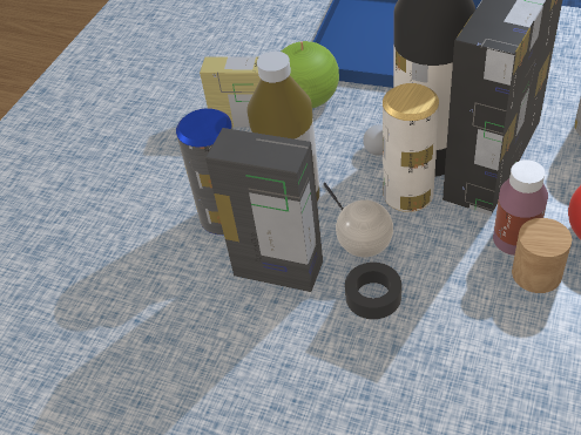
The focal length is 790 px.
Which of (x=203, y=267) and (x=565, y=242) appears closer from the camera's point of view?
(x=565, y=242)

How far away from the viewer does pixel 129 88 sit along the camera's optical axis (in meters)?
1.007

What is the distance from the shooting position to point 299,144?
66.4cm

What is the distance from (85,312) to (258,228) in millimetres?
201

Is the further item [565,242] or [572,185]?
[572,185]

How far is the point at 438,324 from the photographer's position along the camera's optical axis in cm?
72.6

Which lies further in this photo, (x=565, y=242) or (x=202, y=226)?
(x=202, y=226)

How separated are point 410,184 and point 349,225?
8.3cm

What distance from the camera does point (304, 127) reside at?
755 mm

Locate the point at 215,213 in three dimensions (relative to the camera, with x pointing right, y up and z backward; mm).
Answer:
(-76, 4, -795)

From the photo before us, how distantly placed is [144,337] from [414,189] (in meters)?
0.303

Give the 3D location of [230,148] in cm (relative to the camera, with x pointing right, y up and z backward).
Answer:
(-5.1, 5.9, -66.9)

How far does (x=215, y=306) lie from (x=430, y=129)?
0.267 meters

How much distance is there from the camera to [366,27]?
1043 millimetres

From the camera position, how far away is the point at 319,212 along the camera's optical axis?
2.732 feet

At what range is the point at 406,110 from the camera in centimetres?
72.6

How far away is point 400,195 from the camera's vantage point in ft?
2.627
